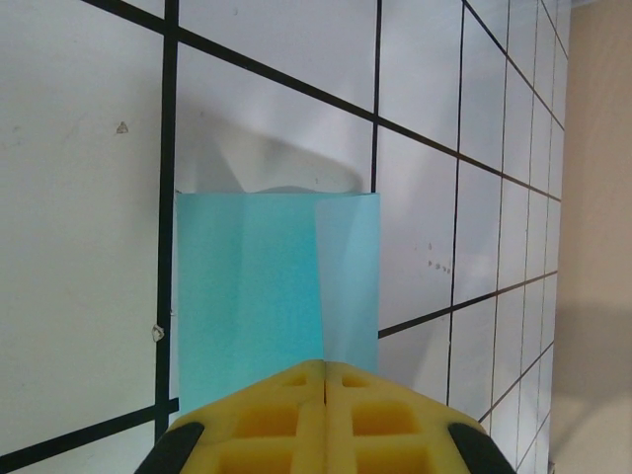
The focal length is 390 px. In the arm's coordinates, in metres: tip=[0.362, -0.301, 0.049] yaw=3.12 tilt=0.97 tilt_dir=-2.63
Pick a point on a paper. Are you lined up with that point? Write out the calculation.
Paper: pixel (279, 271)
Going straight down, the gripper lands at: (243, 357)
Gap right in the image: about 0.013 m
Gap up in the image: about 0.024 m
Image right, in the arm's axes = (cos(yaw), sin(yaw)) = (cos(3.12), sin(3.12)) = (-1.000, 0.022)
Image up, in the arm's axes = (-sin(yaw), cos(yaw)) = (-0.022, -1.000)
Move = gap right * image right + gap up * image up = 0.013 * (-1.000, 0.022) + 0.024 * (-0.022, -1.000) = (-0.014, -0.024) m
Target = tip + move = (0.362, -0.301) + (-0.014, -0.024) = (0.348, -0.325) m
Distance to move = sqrt((-0.014)^2 + (-0.024)^2) = 0.028 m
Lined up (within 0.02 m)? 0.028 >= 0.02, so no
